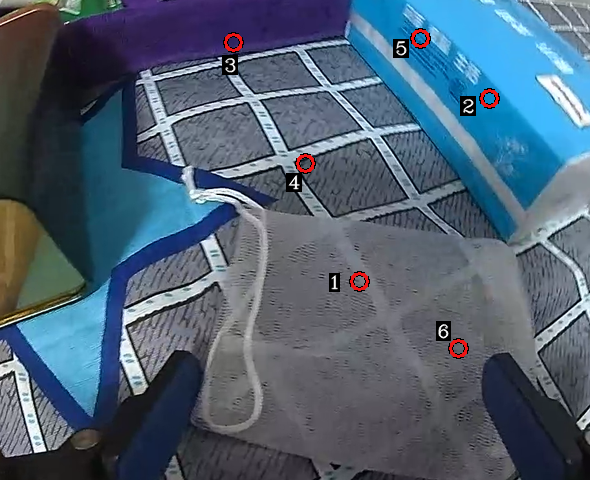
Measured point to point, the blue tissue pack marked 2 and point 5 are 48 mm apart.
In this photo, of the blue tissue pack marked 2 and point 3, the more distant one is point 3.
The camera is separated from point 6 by 123 mm.
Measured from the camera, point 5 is 154 mm away.
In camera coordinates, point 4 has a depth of 165 mm.
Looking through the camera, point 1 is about 134 mm away.
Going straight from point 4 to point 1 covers 58 mm.
